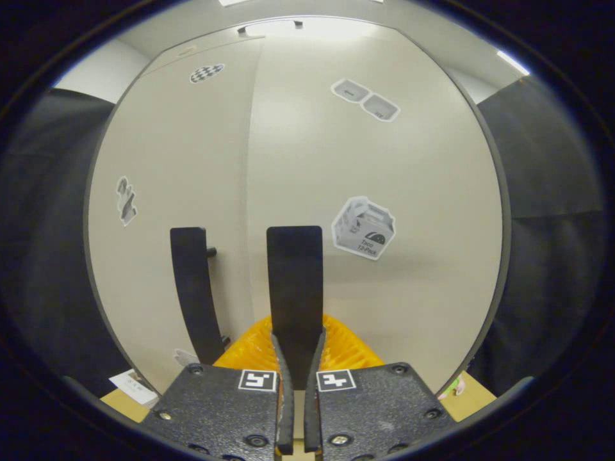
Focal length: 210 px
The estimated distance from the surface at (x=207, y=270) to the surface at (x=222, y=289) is 43 millimetres.
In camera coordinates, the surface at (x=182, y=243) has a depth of 125 millimetres.
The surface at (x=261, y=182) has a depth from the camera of 148 millimetres.
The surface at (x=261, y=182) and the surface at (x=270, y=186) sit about 7 millimetres from each other.
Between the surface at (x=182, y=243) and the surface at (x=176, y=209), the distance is 55 millimetres.
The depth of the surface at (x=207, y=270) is 127 millimetres.
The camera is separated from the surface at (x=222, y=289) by 160 millimetres.
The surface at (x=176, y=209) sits 157 millimetres from the camera.
